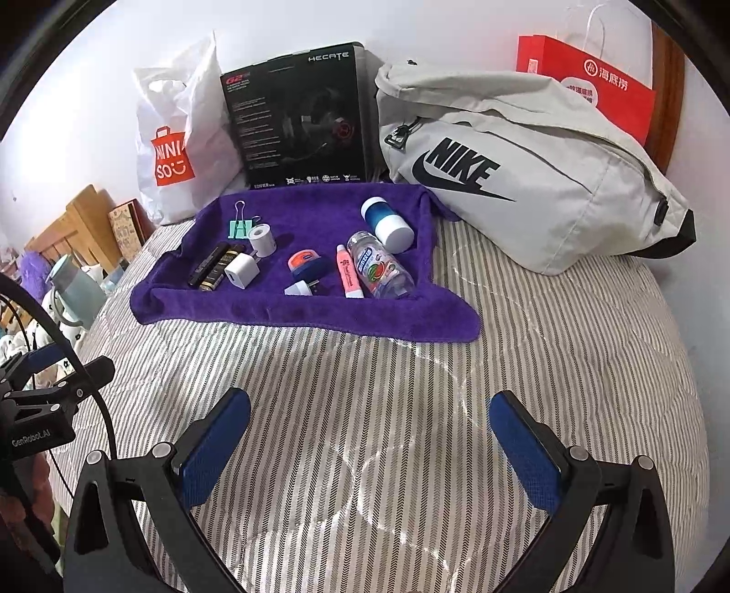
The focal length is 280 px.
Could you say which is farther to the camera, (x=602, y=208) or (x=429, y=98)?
(x=429, y=98)

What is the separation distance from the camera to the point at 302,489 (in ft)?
0.558

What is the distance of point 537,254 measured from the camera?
0.259 m

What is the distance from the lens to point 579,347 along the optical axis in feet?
0.720

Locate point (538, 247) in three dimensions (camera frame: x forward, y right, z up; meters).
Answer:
(0.253, 0.176, 0.067)

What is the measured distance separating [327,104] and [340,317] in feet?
1.002

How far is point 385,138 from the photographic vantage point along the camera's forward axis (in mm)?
335

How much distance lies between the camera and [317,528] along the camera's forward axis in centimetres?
15.1

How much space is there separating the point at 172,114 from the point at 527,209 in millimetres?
501

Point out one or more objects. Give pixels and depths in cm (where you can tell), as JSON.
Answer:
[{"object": "clear bottle", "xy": [381, 271]}, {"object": "pink tube", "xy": [348, 271], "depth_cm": 27.9}, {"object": "grey Nike bag", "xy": [515, 164], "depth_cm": 22.4}, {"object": "orange-blue tin", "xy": [308, 266], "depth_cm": 27.7}, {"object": "purple towel", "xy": [292, 314], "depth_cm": 24.7}, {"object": "red paper bag", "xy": [593, 82]}]

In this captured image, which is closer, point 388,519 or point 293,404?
point 388,519

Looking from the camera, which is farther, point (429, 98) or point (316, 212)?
point (316, 212)

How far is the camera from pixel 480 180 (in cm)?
26.1

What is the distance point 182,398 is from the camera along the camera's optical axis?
219 mm

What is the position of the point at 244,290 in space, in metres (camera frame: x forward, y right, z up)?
(0.291, -0.141, 0.023)

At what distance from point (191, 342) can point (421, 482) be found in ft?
0.861

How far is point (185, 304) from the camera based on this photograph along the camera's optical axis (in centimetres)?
26.1

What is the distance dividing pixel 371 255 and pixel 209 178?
0.333 meters
